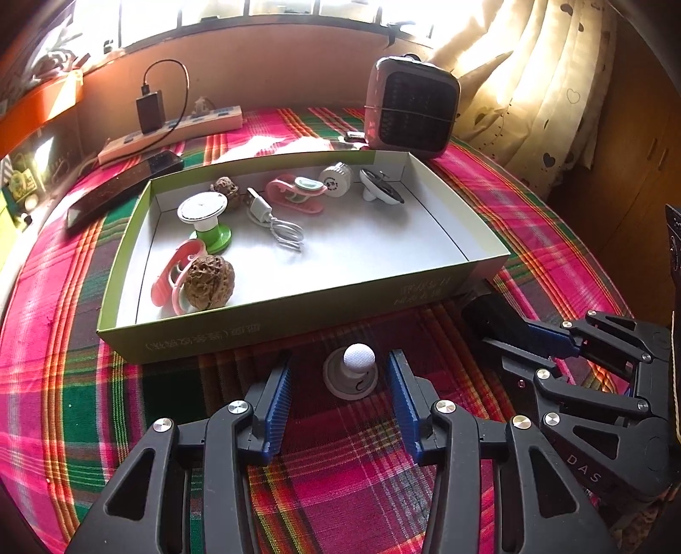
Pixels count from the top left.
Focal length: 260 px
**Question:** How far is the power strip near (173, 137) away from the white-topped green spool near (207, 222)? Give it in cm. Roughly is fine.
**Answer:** 29 cm

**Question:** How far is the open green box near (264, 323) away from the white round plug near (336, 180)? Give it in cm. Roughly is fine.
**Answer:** 14 cm

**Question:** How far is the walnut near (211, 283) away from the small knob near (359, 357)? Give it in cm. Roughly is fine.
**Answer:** 8 cm

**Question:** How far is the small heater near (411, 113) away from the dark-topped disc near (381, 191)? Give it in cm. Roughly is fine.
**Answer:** 15 cm

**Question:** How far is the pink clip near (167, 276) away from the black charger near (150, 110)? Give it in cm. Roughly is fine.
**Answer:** 35 cm

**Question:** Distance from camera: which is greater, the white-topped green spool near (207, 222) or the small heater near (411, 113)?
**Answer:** the small heater

